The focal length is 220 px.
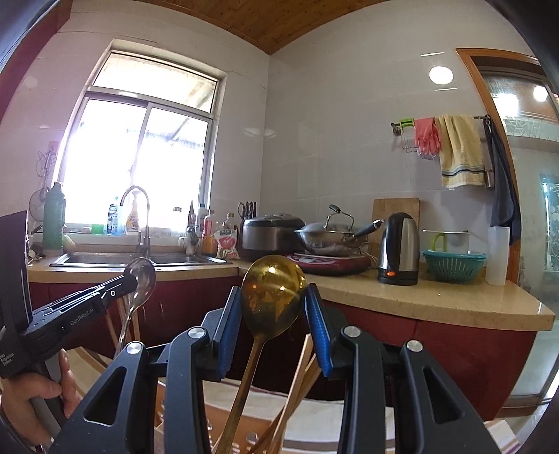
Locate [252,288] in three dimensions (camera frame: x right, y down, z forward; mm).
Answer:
(-11, 27, 115)

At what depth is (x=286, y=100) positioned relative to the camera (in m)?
1.522

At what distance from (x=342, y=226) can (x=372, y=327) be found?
433 millimetres

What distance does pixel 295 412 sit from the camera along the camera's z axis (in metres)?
0.310

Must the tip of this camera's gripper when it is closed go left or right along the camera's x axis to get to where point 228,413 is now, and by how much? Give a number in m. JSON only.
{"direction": "left", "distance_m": 0.047}

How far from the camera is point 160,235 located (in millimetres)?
1222

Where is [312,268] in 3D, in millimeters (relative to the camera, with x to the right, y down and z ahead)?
(146, 105, 763)

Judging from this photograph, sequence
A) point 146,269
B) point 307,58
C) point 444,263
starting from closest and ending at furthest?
point 146,269 → point 444,263 → point 307,58

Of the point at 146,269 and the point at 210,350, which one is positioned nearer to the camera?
the point at 210,350

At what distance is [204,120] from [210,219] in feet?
2.858

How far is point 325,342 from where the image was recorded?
7.6 cm

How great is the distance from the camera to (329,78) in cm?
119.6

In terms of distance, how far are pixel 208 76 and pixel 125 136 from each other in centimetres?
91.4

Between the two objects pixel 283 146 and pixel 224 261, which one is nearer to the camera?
pixel 224 261

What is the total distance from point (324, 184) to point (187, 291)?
990 millimetres

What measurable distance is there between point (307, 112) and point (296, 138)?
0.226 m

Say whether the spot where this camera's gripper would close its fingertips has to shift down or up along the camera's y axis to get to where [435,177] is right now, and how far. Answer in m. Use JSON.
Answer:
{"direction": "up", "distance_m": 0.333}

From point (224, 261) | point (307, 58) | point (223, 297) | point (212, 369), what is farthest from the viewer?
point (307, 58)

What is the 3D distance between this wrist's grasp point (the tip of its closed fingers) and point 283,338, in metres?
0.659

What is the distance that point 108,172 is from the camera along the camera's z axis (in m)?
1.002

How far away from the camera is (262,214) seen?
169.8 cm

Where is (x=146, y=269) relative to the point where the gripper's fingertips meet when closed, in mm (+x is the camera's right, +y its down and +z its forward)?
(-135, -5, 68)

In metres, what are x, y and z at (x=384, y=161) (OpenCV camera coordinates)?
(0.596, -0.418, 0.975)

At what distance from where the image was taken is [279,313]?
0.359ft

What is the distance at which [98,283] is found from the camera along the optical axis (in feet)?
1.639

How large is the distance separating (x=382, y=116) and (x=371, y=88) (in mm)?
236

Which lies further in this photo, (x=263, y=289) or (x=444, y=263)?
(x=444, y=263)
